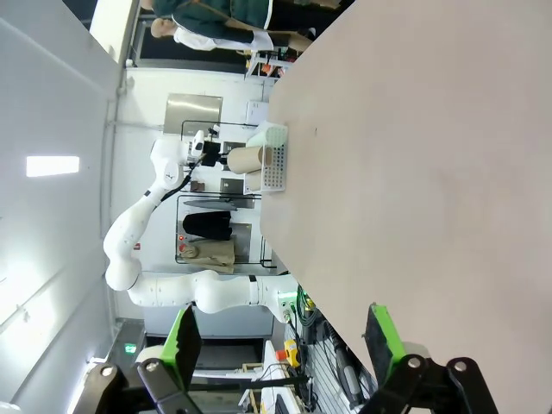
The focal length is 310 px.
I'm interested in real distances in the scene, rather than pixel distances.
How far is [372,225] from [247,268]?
159.91 inches

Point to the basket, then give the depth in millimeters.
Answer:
(271, 155), 852 millimeters

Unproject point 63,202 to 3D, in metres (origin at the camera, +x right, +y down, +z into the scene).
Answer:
(-2.052, -0.129, 2.475)

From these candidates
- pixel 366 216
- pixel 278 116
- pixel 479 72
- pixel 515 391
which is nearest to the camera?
pixel 515 391

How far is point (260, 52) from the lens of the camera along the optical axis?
278.0cm

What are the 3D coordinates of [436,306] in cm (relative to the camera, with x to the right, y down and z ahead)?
(16.1, 9.3, 28.5)

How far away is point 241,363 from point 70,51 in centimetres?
509.4

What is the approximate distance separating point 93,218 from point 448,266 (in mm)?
3813

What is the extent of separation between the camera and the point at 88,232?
10.260ft

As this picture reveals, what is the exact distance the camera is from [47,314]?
213.8 centimetres

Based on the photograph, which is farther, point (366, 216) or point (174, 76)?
point (174, 76)

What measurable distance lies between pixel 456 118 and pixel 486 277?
15.3 centimetres

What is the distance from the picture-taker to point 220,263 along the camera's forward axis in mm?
4099

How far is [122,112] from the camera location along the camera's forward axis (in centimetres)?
365.9

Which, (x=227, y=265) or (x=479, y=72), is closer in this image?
(x=479, y=72)

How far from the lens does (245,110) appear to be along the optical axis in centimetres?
409.7

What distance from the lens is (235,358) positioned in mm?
5071

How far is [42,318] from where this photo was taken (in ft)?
6.728
